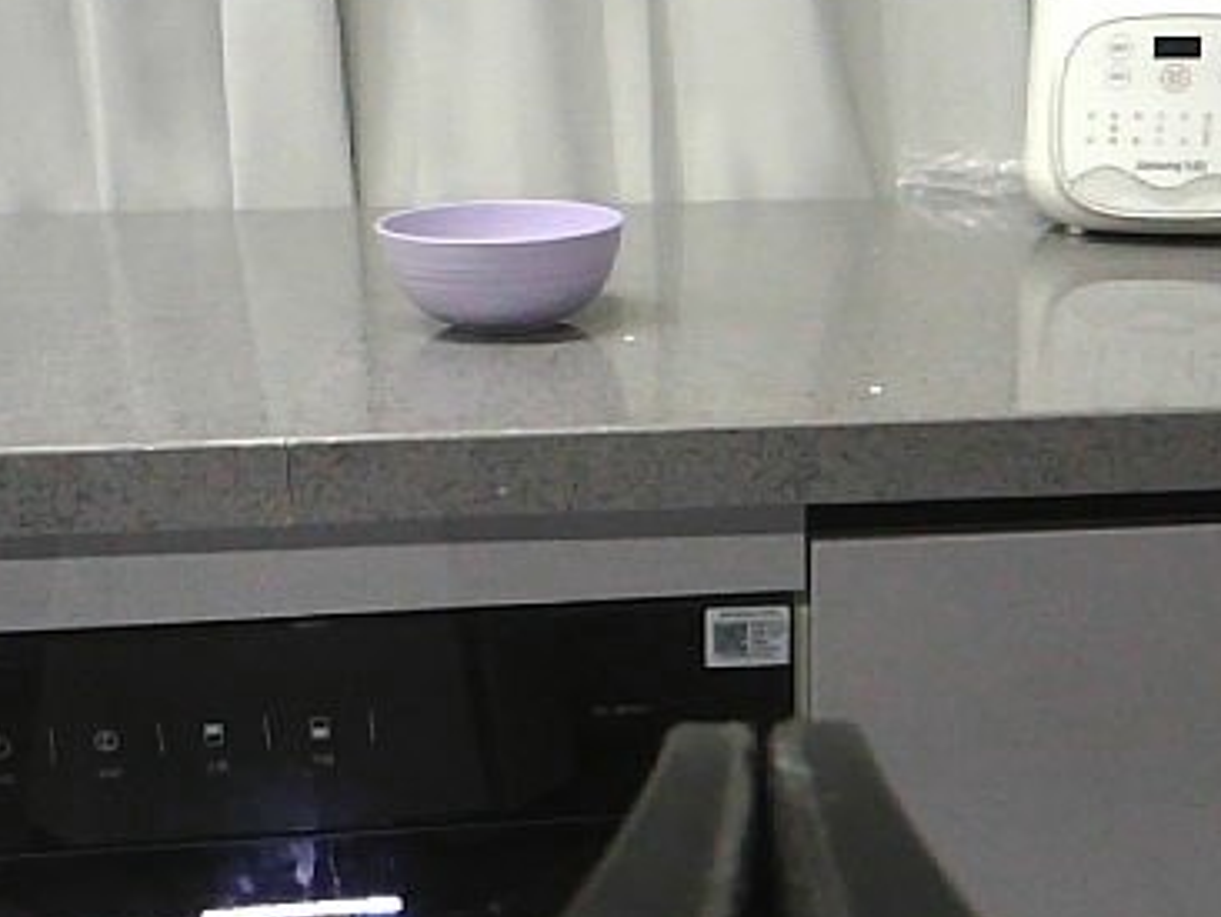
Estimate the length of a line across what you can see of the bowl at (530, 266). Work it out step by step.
Physical span ≈ 11.6 cm
Edge pixels: (388, 266), (612, 266)
Span in the image = 612 - 388 = 224 px
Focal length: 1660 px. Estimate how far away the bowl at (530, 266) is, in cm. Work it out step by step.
Distance from the camera = focal length × physical span / span in the image = 1660 × 11.6 / 224 = 86.0 cm
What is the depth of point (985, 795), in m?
0.81
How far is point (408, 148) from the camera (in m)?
1.32
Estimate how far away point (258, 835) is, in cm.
78.3
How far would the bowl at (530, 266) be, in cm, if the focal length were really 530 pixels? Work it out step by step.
Distance from the camera = focal length × physical span / span in the image = 530 × 11.6 / 224 = 27.4 cm
